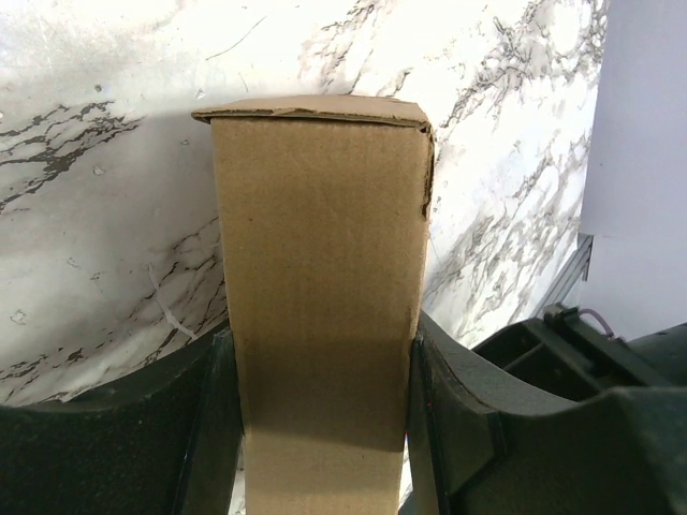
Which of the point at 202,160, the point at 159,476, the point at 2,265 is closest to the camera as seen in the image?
the point at 159,476

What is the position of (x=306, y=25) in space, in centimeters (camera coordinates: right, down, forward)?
(-1.7, -9.7, 17.0)

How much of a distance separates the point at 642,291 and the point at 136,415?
794mm

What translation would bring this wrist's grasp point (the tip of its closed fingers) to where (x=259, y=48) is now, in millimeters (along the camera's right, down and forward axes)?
(-26, -99, 8)

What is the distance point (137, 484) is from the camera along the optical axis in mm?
65

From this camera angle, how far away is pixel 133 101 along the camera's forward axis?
0.129 meters

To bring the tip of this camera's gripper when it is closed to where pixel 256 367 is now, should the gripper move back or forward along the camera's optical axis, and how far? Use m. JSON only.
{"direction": "back", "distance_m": 0.033}

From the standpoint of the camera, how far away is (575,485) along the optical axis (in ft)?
0.144

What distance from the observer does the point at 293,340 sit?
4.42 inches

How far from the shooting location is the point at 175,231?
151 mm

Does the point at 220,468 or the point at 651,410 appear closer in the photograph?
the point at 651,410

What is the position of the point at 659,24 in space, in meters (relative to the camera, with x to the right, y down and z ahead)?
(0.359, -0.275, 0.480)

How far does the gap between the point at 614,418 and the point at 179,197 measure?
0.144m

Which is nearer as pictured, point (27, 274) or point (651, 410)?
point (651, 410)

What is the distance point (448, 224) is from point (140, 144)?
0.224 m

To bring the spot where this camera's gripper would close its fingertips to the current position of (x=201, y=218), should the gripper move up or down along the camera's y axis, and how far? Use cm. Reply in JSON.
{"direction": "up", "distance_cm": 3.5}

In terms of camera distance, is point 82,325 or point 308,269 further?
point 82,325

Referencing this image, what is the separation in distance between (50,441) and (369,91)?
19.8 cm

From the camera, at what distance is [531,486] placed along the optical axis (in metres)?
0.054

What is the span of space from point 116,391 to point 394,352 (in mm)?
66

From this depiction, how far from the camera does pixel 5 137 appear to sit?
10.9 centimetres

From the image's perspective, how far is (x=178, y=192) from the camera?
148 mm

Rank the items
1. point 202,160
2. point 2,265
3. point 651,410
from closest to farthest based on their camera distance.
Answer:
point 651,410 → point 2,265 → point 202,160

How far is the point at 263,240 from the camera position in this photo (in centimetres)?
10.3

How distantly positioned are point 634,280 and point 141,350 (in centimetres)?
75.0

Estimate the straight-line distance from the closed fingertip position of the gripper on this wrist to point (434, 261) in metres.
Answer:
0.173

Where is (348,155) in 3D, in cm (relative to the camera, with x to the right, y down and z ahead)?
(0.0, -2.4, 9.4)
